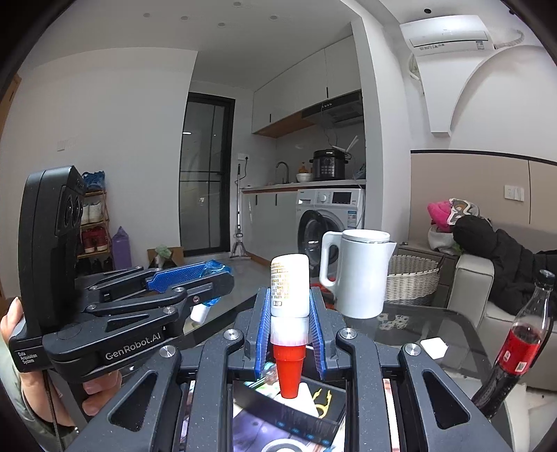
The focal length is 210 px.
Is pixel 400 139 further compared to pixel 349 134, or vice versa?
pixel 349 134

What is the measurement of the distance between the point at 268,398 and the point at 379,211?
121.6 cm

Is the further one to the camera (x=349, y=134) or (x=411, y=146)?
(x=349, y=134)

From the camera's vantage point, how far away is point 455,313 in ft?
1.569

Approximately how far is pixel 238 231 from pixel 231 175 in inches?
28.65

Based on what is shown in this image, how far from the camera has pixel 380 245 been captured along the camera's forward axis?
491mm

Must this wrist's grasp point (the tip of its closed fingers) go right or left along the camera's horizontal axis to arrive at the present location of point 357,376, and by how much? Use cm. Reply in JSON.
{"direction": "right", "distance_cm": 2.1}

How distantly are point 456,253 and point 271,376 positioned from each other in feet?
4.005

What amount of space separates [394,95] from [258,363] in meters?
1.817

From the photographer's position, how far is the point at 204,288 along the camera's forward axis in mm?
138

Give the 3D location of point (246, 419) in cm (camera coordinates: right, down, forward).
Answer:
(-5.9, 25.4, 22.0)

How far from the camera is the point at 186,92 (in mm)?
1473

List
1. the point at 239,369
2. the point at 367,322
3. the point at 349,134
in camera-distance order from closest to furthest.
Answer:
1. the point at 239,369
2. the point at 367,322
3. the point at 349,134

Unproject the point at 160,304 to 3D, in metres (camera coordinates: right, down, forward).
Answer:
(-0.074, 0.037, 0.103)

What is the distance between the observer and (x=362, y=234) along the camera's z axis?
20.75 inches

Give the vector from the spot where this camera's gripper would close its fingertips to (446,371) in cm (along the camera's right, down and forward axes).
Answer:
(30.7, 21.8, 14.1)

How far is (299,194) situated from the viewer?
169.8cm

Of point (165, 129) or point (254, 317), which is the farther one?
point (165, 129)

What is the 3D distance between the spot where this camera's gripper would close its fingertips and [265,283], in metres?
1.851

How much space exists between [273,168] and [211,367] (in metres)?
3.064

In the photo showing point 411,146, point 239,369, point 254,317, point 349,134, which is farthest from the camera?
point 349,134

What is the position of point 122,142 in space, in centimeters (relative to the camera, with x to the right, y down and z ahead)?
(-140.2, -83.6, 124.0)

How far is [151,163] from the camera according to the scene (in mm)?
1458

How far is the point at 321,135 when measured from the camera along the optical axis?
219.7cm

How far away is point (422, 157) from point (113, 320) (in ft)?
6.139

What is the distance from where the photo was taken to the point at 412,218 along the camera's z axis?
59.66 inches

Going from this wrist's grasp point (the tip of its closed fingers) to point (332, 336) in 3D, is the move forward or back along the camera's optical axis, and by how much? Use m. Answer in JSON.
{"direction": "back", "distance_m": 0.051}
